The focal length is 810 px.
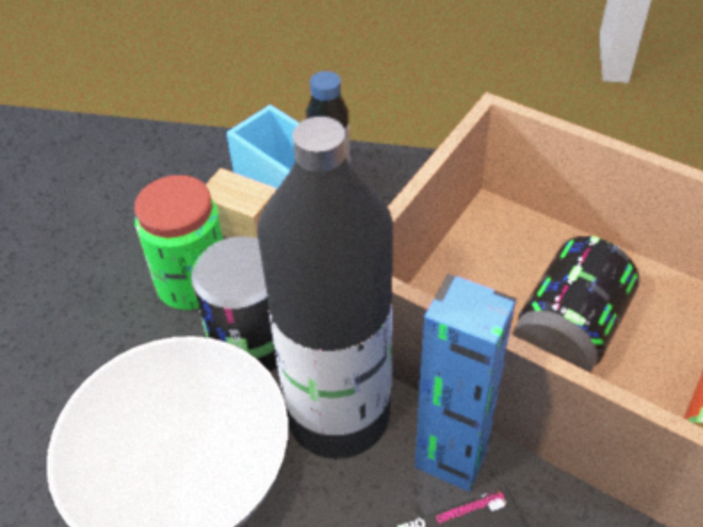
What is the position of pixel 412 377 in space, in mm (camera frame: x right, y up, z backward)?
(53, -96, -699)

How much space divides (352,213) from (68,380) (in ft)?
1.22

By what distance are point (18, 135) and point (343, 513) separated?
59.1 cm

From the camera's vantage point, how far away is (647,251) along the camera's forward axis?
0.79 meters

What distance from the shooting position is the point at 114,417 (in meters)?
0.67

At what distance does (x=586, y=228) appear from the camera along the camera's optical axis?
812 millimetres

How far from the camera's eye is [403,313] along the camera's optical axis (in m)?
0.64

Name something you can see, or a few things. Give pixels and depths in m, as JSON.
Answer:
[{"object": "can", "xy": [235, 298], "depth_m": 0.641}, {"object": "block", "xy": [238, 203], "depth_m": 0.795}, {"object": "jar", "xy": [176, 235], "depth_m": 0.691}]

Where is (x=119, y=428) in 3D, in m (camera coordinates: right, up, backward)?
(-0.187, -0.132, -0.673)

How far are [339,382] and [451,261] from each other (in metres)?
0.25

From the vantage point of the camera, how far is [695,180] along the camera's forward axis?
0.70m

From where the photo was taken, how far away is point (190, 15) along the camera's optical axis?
2628 mm

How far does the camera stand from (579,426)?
60.7cm

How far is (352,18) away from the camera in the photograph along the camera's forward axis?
2.59 metres
